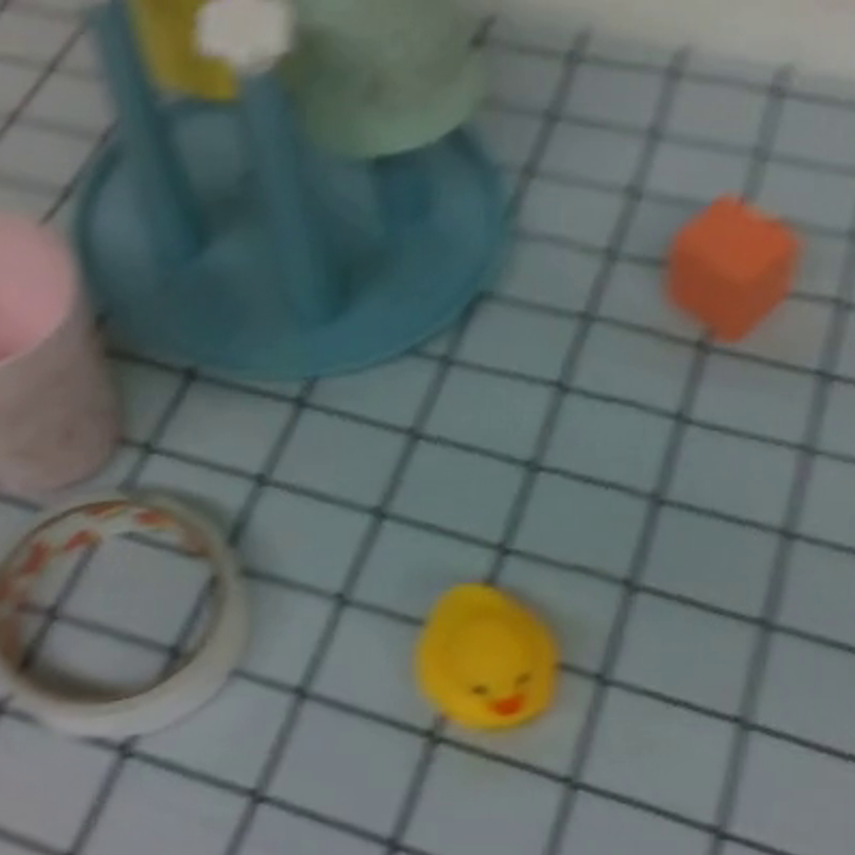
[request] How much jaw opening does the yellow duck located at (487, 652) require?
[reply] 4.7 cm wide.
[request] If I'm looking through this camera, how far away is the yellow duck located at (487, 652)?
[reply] Estimated at 41.6 cm.
